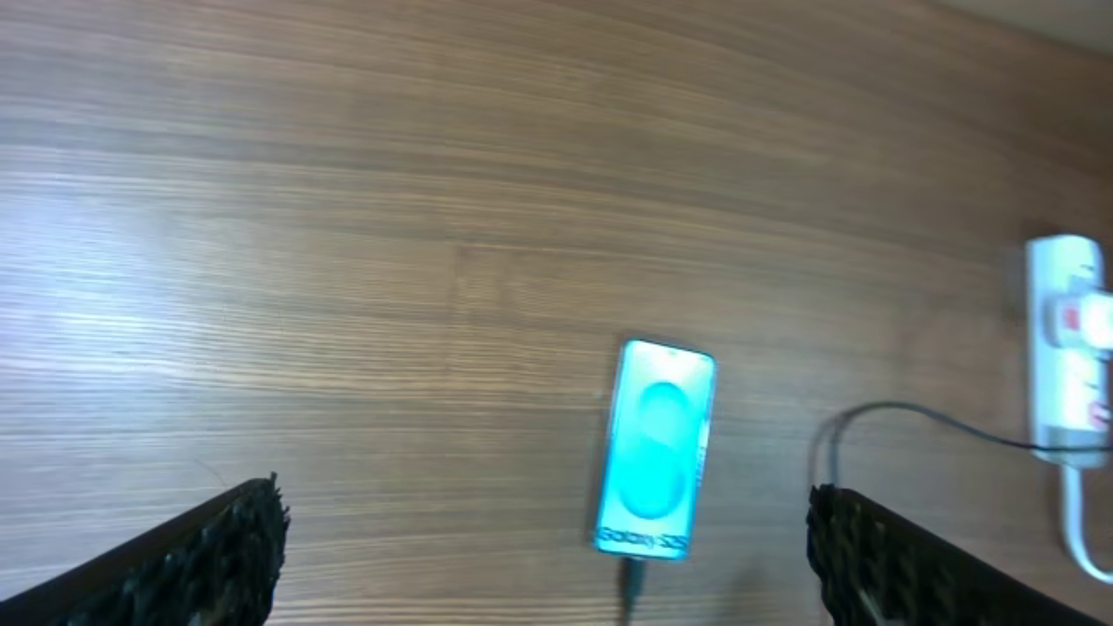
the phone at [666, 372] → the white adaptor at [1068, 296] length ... 38.7 centimeters
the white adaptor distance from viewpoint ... 48.9 centimeters
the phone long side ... 14.3 centimeters
